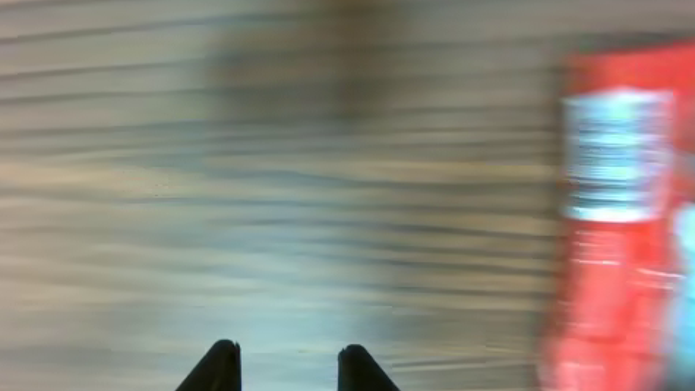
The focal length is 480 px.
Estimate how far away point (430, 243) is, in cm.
13.9
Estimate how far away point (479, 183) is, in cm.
12.9
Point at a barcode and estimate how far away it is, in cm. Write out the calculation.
Position in the image: (618, 145)
Opposite edges: (618, 90), (618, 221)
Span in pixels = 221 - 90 = 131 px
Physical span ≈ 3.3 cm
Depth = focal length · physical span / span in pixels = 480 · 3.3 / 131 = 12.1 cm
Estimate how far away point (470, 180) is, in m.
0.129
